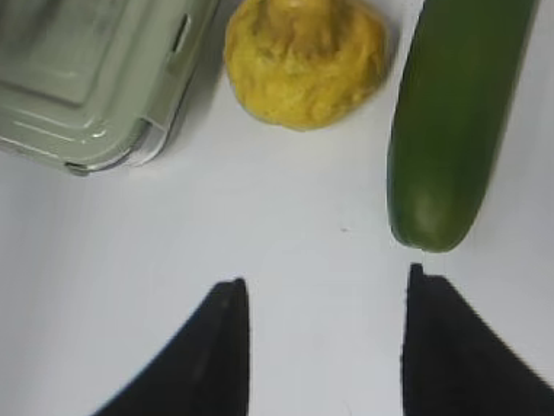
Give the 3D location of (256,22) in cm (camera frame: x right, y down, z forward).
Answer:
(-0.9, -7.9, 30.3)

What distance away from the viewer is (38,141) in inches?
13.13

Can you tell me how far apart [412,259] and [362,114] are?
0.250ft

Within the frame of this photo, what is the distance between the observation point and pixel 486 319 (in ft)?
1.023

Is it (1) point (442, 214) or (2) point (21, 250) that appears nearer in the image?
(1) point (442, 214)

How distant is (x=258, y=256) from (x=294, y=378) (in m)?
0.061

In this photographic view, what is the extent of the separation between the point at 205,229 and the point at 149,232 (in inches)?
1.25

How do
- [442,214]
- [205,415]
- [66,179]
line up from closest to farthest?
[205,415] → [442,214] → [66,179]

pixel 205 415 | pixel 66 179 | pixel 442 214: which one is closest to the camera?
pixel 205 415

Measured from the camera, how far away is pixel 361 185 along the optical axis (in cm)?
34.3

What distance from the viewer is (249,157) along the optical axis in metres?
0.365

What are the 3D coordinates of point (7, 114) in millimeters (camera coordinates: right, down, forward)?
(-124, -44, 342)

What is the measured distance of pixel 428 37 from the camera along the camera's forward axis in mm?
307

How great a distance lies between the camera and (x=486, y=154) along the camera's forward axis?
0.979 ft

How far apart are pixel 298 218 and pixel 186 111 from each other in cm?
8.8

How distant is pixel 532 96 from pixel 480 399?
10.65 inches

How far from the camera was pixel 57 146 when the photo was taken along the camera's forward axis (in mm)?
330

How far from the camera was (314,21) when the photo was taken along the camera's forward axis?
28.0 centimetres

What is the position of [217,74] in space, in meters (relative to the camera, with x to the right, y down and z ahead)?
(-0.032, -0.071, 0.381)

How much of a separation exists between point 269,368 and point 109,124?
0.135 m

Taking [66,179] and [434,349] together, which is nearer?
[434,349]

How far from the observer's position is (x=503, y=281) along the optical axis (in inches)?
12.29
